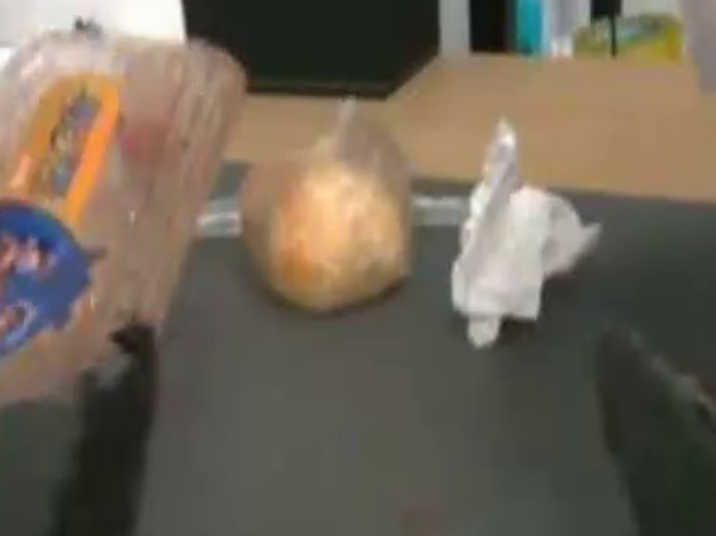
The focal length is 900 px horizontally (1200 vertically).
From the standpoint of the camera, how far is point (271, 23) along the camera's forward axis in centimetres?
81.7

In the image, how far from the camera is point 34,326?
0.31m

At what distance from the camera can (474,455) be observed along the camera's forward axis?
375 mm

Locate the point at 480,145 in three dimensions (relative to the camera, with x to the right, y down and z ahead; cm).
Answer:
(8.8, -6.5, 65.9)

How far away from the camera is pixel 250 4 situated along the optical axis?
82.1cm

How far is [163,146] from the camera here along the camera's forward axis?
1.167ft

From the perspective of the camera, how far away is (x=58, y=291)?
0.32 m

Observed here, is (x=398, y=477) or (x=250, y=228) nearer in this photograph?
(x=398, y=477)

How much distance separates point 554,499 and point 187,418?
172 millimetres

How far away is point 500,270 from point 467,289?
17 millimetres

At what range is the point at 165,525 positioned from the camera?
0.36 metres

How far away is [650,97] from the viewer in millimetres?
690

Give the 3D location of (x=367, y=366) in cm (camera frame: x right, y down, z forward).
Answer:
(0.5, 3.7, 43.9)

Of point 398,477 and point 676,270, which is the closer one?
point 398,477

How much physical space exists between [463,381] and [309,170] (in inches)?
4.92

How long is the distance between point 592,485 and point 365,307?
165 millimetres

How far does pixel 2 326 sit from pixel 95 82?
0.10 meters

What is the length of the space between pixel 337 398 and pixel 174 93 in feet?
0.42

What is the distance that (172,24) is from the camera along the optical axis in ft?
3.55

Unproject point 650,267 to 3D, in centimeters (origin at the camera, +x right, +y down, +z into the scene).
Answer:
(15.6, 0.1, 48.6)
